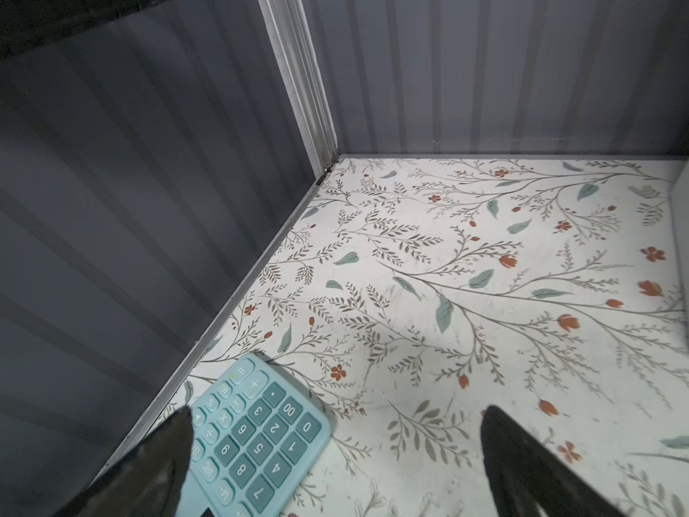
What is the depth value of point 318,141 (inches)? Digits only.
21.5
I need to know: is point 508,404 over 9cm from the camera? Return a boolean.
True
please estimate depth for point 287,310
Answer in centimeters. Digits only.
33.1
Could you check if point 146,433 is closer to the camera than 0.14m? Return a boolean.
False
